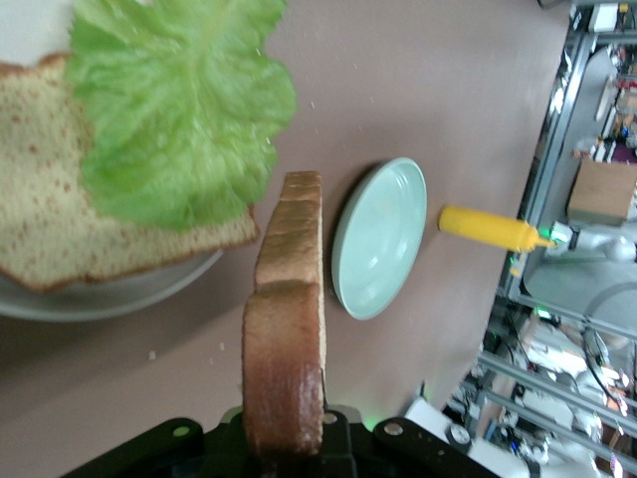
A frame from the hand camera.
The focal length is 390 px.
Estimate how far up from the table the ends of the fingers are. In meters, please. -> 0.147
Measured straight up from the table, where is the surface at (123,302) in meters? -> 0.021
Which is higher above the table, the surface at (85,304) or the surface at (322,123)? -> surface at (85,304)
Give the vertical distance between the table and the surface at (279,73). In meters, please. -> 0.041
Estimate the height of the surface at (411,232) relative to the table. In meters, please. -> 0.022
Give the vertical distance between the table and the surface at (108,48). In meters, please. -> 0.028
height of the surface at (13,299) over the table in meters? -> 0.020
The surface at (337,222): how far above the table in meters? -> 0.000
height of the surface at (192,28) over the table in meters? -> 0.029
